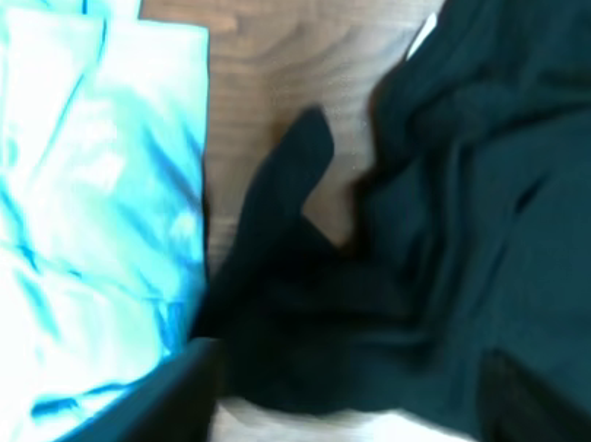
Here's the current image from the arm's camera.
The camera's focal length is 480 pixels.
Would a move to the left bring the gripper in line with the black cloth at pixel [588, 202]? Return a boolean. False
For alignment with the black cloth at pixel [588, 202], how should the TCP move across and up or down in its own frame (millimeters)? Right by 144 mm, down by 57 mm.
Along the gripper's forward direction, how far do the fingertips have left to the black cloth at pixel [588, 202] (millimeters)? About 187 mm.
